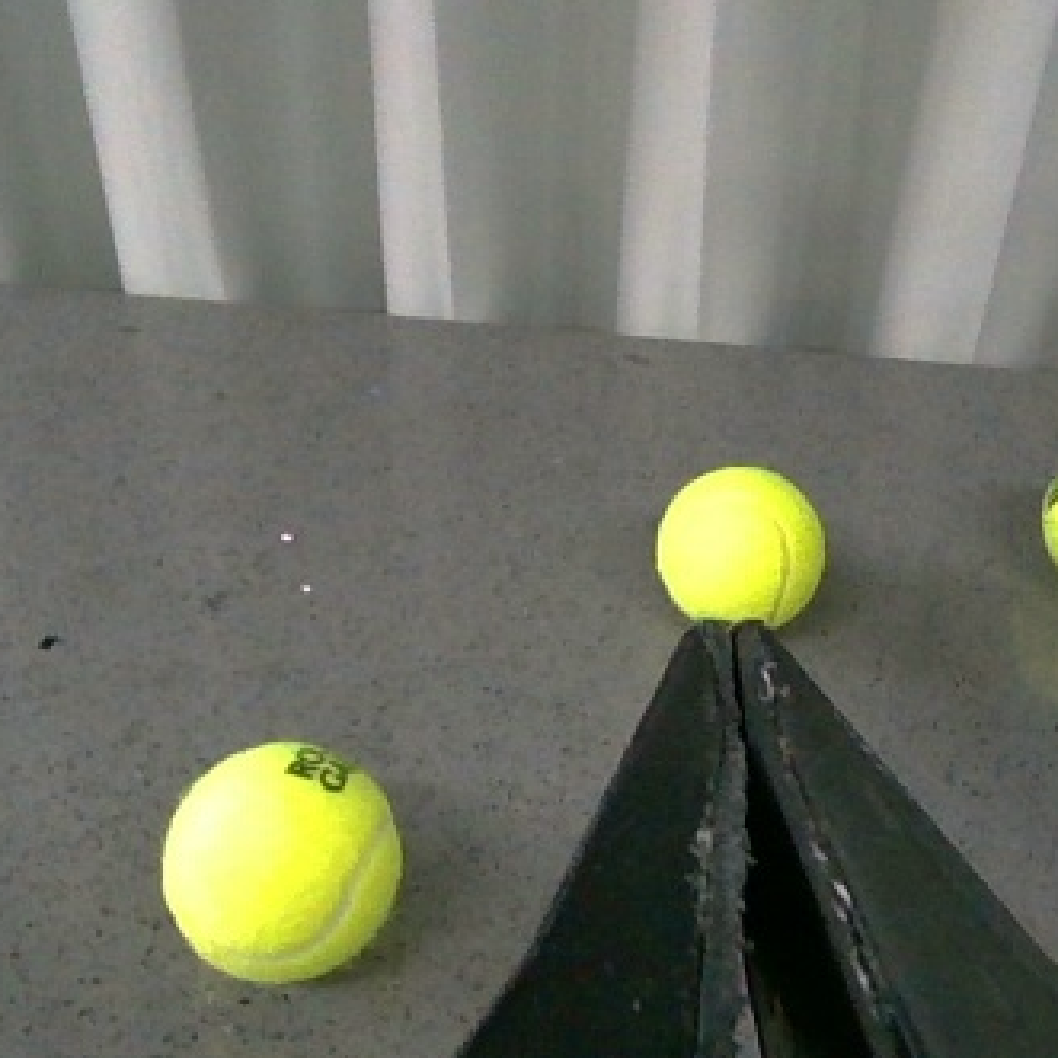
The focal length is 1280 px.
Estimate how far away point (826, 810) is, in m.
0.076
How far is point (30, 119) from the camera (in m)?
0.715
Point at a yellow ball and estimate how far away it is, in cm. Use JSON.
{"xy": [282, 839], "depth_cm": 34.5}
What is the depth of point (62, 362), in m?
0.669
